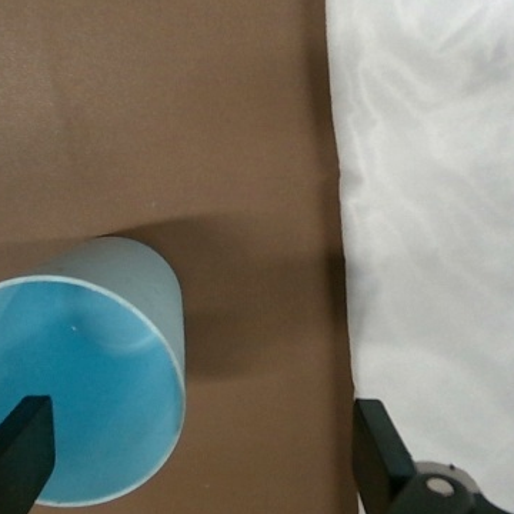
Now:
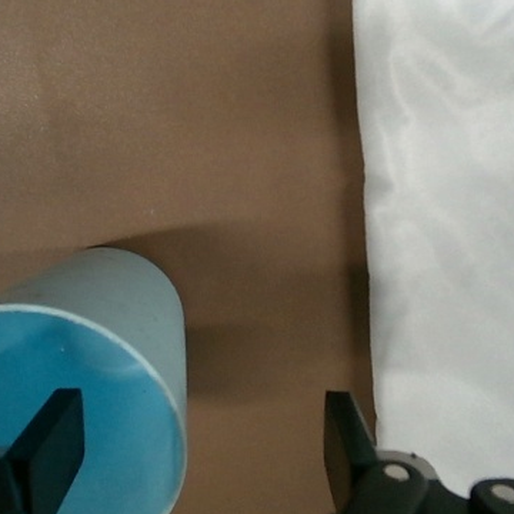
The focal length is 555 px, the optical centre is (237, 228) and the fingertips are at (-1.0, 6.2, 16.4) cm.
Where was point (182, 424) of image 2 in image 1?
[182, 387]
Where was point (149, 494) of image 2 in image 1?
[153, 442]
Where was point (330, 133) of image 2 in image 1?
[309, 134]
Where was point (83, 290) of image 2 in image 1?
[96, 268]
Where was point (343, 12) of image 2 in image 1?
[318, 29]
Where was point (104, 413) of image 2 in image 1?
[112, 382]
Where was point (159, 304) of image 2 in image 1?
[161, 283]
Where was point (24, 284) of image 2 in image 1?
[46, 265]
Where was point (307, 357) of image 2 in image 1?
[292, 334]
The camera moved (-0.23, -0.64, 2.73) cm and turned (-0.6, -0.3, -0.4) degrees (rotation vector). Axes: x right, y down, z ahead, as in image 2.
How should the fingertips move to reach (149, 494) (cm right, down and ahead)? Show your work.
Match in image 1: (153, 442)
Lens distortion: small
Without the rotation = (153, 442) rotated by (0.6, 0.3, 0.4) degrees = (155, 435)
Shift in y = 435 - 494 = -59 px
Pixels from centre = 435 - 228 = 207 px
Depth = (focal length · move down - pixels from centre · move ahead) / shift = (555 · (-0.64) - 207 · 2.73) / (-59) = (-355.2 - 565.11) / (-59) = -920.31 / (-59) = 15.6 cm
Right of the camera = (x - centre x) · depth / focal length = (149 - 237) · 15.6 / 555 = -2.5 cm
Down from the camera = (y - centre y) · depth / focal length = (494 - 228) · 15.6 / 555 = 7.5 cm
Offset = (right, down, depth) - fingertips = (-2.5, 7.5, 15.6) - (-1.0, 6.2, 16.4) = (-1.5, 1.3, -0.8) cm
Between the fingers? maybe
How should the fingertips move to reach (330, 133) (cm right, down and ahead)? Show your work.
Match in image 1: (309, 134)
Lens distortion: small
Without the rotation = (309, 134) rotated by (0.6, 0.3, 0.4) degrees = (313, 128)
Shift in x = 313 - 330 = -17 px
Pixels from centre = 313 - 237 = 76 px
Depth = (focal length · move right - pixels from centre · move ahead) / shift = (555 · (-0.23) - 76 · 2.73) / (-17) = (-127.65 - 207.48) / (-17) = -335.13 / (-17) = 19.7 cm
Right of the camera = (x - centre x) · depth / focal length = (330 - 237) · 19.7 / 555 = 3.3 cm
Down from the camera = (y - centre y) · depth / focal length = (133 - 228) · 19.7 / 555 = -3.4 cm
Offset = (right, down, depth) - fingertips = (3.3, -3.4, 19.7) - (-1.0, 6.2, 16.4) = (4.3, -9.6, 3.3) cm
Between the fingers? no
